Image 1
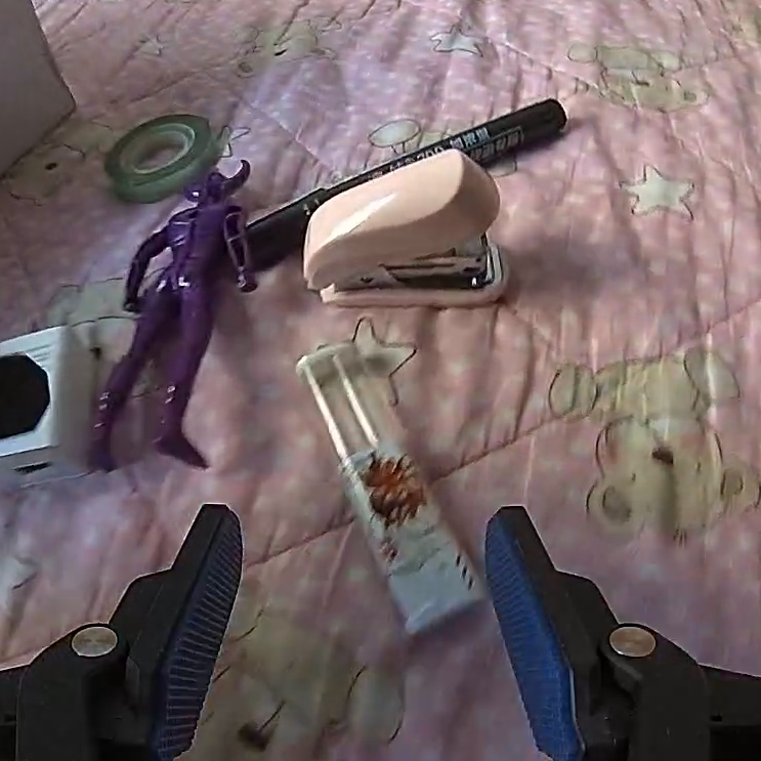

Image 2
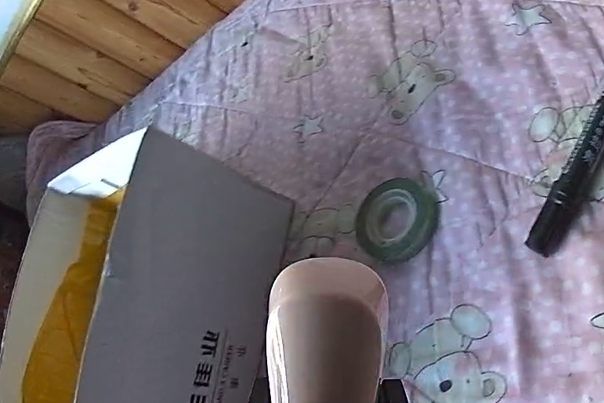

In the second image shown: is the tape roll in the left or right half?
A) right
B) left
A)
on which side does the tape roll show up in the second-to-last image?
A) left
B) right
A)
